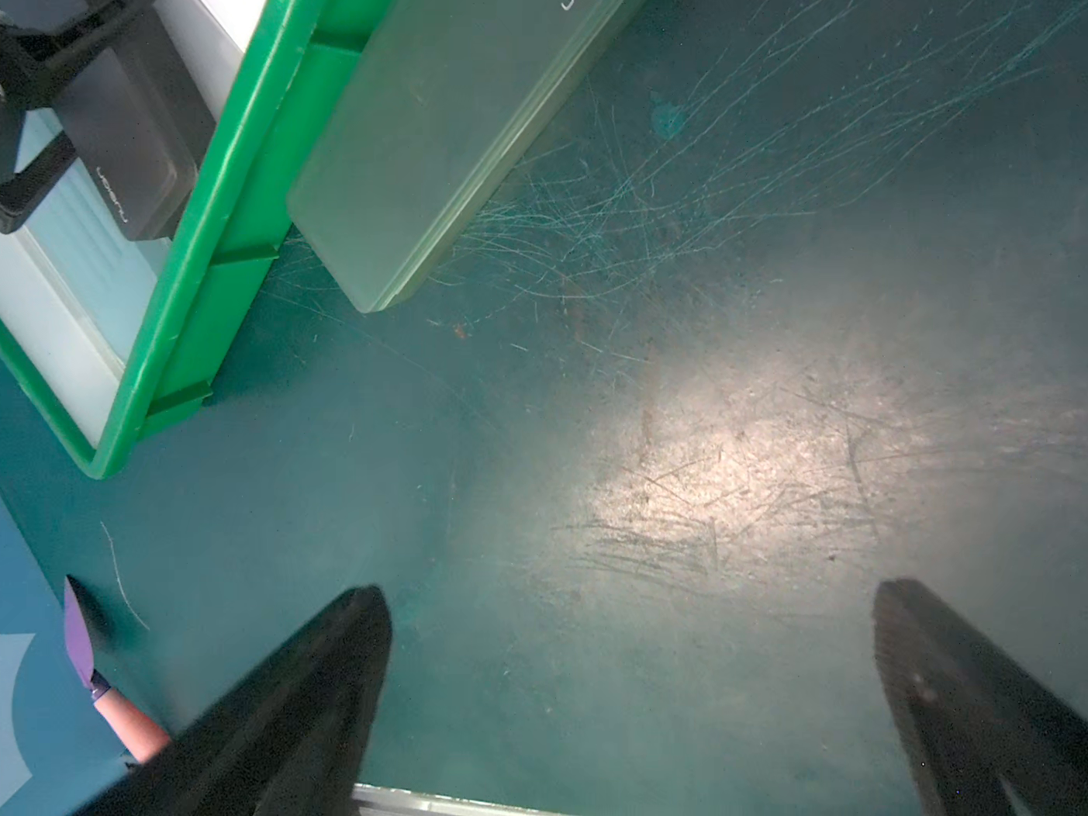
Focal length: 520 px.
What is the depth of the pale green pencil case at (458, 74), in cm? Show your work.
Actual size ~ 7.5 cm
Edges: (385, 17), (536, 136)
Size in the image = sqrt((536 - 385)**2 + (136 - 17)**2) = 192 px
Depth = focal length * actual size / size in the image = 520 * 7.5 / 192 = 20.3 cm
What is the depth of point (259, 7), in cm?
21.7
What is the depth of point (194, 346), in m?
0.296
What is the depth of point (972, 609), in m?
0.203
